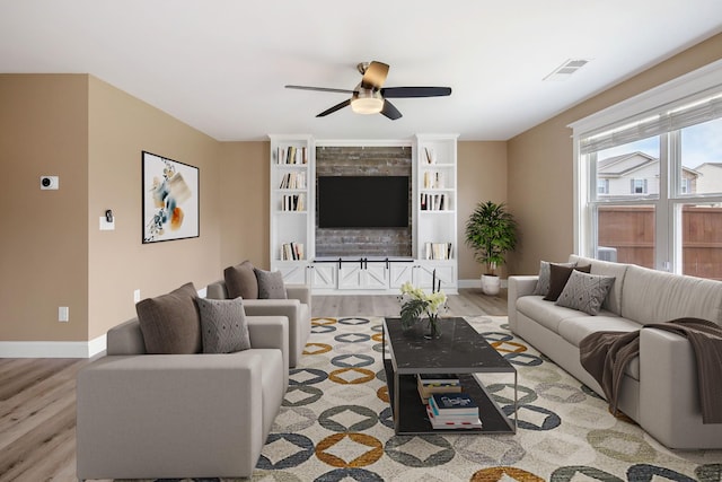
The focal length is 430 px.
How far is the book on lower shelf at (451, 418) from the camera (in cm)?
237.3
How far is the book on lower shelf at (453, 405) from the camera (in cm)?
243.0
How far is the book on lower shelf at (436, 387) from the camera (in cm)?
260.0
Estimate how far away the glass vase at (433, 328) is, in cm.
291.8
